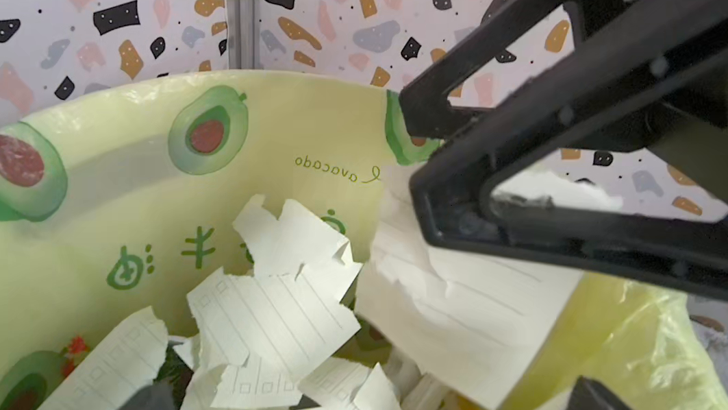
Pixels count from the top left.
How far must the jaws travel forward to reach the level of the lined white receipt scrap at (x=122, y=365)? No need to be exact.

82 mm

I need to center on the lined white receipt scrap at (x=122, y=365). Shift left or right?

Left

